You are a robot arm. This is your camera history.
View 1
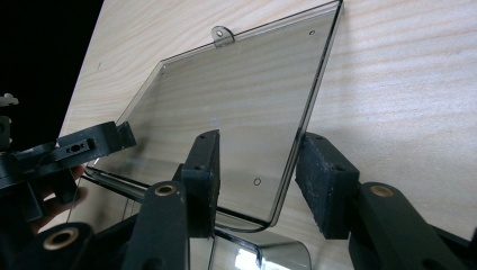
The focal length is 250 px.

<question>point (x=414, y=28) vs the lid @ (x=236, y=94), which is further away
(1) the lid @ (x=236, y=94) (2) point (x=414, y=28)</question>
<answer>(1)</answer>
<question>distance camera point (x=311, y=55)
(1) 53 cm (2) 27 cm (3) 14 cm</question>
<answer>(3)</answer>
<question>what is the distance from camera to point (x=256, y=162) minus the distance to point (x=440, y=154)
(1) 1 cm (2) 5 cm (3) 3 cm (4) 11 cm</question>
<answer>(2)</answer>
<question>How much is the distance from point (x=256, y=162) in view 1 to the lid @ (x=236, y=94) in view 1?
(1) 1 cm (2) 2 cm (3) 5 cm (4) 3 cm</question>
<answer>(3)</answer>
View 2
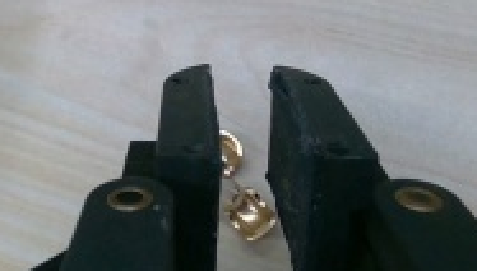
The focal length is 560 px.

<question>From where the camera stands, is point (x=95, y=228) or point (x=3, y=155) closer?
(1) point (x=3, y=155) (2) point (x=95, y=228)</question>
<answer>(2)</answer>
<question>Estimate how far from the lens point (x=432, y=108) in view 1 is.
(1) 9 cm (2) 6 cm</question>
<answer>(1)</answer>
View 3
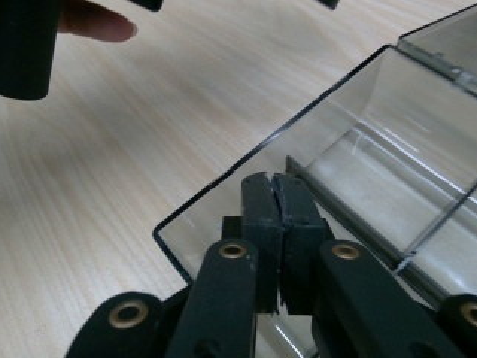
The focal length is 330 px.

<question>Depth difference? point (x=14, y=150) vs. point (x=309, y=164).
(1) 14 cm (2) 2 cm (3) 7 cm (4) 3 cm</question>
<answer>(4)</answer>
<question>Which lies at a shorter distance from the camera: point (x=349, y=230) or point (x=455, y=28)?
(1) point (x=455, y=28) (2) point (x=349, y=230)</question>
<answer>(2)</answer>
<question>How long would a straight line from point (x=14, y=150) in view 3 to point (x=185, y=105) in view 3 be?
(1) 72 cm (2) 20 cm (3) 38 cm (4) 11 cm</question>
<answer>(4)</answer>
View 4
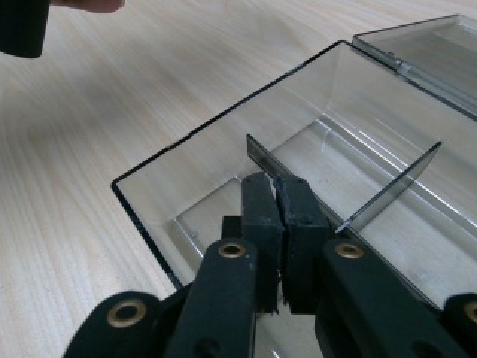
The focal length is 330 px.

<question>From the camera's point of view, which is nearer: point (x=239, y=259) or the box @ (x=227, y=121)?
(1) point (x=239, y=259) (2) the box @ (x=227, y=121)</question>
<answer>(1)</answer>
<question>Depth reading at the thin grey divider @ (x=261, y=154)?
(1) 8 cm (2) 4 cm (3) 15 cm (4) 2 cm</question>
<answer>(3)</answer>
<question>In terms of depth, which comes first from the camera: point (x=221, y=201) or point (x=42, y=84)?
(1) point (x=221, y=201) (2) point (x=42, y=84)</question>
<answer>(1)</answer>
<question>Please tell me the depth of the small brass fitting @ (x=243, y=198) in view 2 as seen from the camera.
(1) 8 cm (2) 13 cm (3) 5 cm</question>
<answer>(2)</answer>
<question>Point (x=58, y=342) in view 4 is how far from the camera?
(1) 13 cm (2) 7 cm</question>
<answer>(1)</answer>
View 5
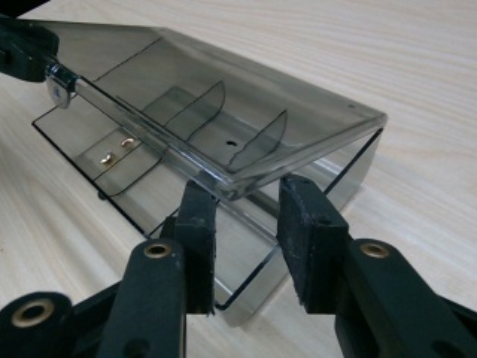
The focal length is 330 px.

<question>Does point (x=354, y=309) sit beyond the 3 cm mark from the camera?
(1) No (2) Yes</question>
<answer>(2)</answer>
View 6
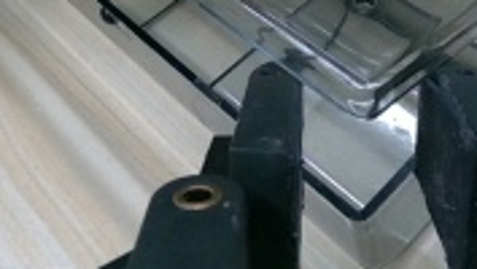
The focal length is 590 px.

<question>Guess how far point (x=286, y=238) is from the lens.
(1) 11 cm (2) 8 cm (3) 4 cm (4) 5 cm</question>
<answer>(2)</answer>
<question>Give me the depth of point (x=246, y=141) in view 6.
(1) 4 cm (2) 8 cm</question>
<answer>(2)</answer>
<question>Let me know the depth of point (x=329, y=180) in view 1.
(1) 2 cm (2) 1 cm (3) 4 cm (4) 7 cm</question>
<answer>(4)</answer>
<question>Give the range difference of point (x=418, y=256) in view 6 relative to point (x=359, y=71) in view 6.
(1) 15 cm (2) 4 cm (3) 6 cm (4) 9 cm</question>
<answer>(3)</answer>
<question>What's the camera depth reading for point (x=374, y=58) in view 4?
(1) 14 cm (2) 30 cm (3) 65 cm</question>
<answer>(1)</answer>
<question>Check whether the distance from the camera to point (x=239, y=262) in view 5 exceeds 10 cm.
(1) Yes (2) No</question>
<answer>(1)</answer>
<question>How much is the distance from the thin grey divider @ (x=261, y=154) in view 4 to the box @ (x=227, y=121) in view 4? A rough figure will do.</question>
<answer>3 cm.</answer>
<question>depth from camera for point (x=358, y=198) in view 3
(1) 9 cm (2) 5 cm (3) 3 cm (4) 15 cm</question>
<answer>(4)</answer>
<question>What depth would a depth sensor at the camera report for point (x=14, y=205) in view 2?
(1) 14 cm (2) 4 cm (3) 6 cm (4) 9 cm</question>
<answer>(1)</answer>
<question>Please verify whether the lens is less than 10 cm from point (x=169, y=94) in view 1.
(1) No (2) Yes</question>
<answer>(1)</answer>
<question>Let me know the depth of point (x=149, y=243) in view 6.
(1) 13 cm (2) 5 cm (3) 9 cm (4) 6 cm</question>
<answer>(4)</answer>
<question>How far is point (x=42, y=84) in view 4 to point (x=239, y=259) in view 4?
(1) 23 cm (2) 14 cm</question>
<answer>(1)</answer>
